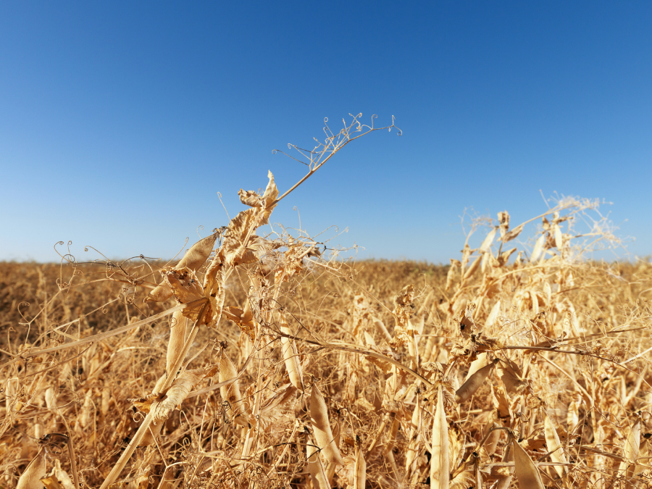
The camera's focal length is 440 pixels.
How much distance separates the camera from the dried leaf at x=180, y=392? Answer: 24.6 centimetres.
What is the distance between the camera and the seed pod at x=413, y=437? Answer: 33.0 centimetres.
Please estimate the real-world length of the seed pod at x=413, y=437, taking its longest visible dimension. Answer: 5.9 centimetres.
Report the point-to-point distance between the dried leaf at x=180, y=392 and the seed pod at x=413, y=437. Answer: 18.0 centimetres.
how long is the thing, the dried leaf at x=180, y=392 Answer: 4.6 centimetres.
